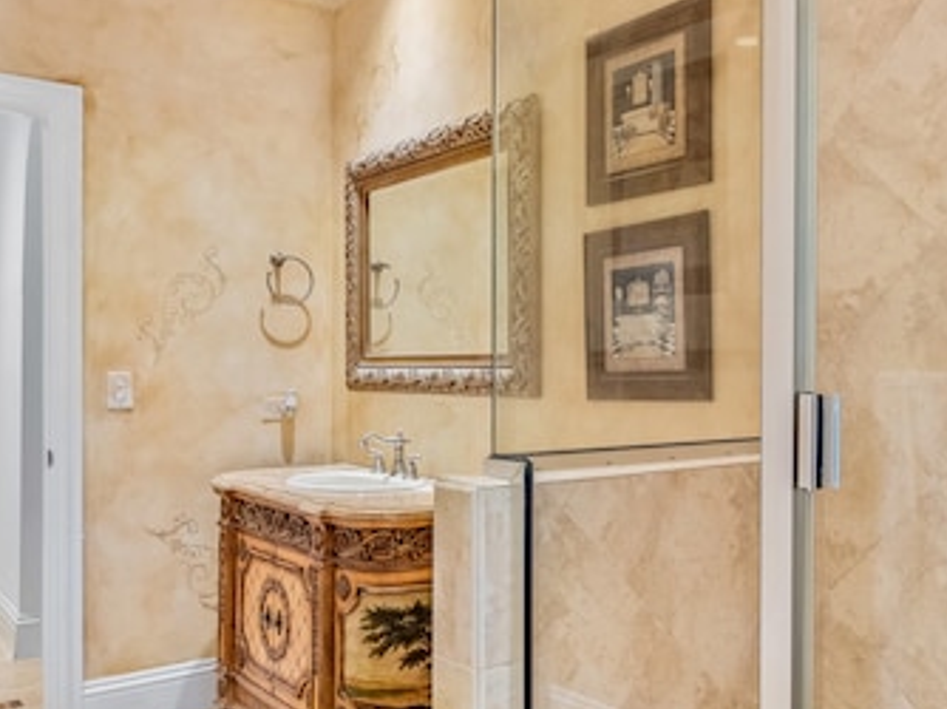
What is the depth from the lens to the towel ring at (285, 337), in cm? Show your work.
Edge pixels: (258, 325), (312, 325)
Actual size parallel to the image plane ≈ 19.4 cm
Apparent size = 312 - 258 = 54 px
Focal length ≈ 970 px
Depth = focal length × actual size / apparent size = 970 × 19.4 / 54 = 348.5 cm
